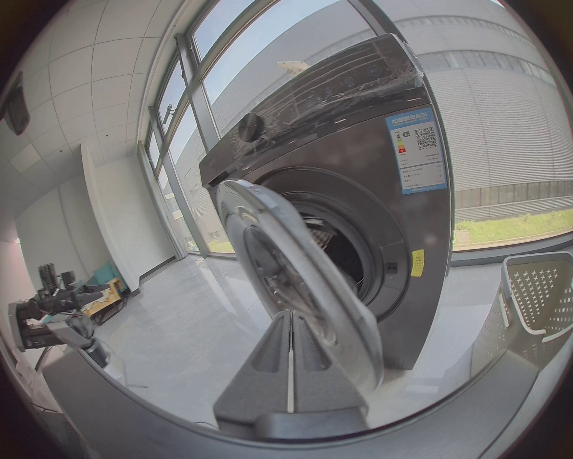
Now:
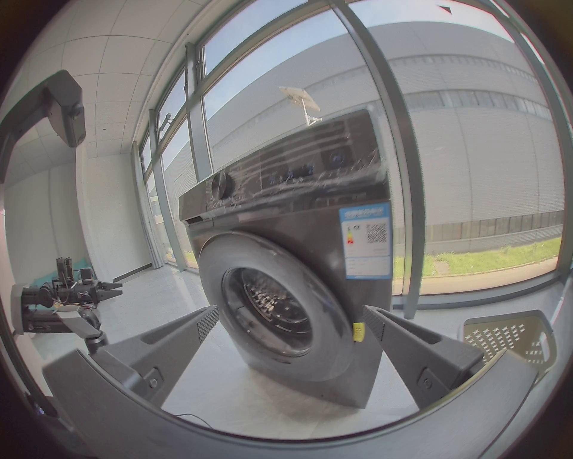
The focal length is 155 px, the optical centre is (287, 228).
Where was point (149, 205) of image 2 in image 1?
[165, 201]
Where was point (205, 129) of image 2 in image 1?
[210, 113]
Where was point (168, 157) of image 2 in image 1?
[176, 149]
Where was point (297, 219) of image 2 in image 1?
[342, 137]
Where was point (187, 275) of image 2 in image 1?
[211, 260]
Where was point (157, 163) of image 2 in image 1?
[166, 157]
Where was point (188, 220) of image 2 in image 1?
[211, 183]
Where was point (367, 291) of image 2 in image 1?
[424, 209]
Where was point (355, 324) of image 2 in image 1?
[415, 253]
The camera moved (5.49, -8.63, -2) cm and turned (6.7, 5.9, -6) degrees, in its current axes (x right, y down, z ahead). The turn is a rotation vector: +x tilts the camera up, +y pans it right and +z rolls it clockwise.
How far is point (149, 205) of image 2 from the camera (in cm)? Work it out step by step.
Same point in image 1: (165, 201)
Lens distortion: too large to triangulate
Depth by eye: about 262.6 cm
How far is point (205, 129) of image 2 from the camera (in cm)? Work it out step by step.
Same point in image 1: (210, 113)
Lens distortion: too large to triangulate
Depth by eye: about 121.8 cm
